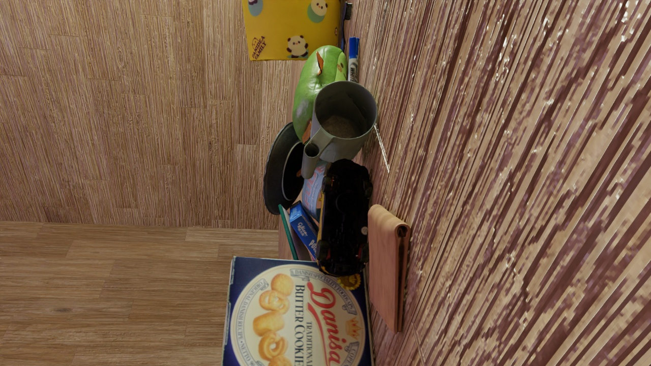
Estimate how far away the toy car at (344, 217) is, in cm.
61.5
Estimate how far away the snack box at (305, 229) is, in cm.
81.9
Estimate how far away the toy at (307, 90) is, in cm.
80.6
